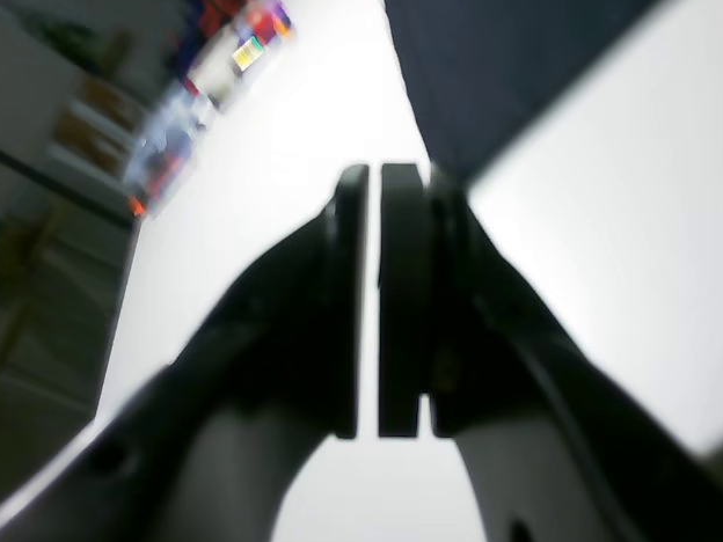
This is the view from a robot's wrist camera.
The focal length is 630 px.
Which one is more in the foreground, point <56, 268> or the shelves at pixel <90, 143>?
Point <56, 268>
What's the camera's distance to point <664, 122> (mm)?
284 millimeters
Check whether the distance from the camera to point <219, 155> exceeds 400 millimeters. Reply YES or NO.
YES
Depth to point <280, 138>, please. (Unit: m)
0.747 meters
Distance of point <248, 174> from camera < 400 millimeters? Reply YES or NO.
NO
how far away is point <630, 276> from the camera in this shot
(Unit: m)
0.260 meters
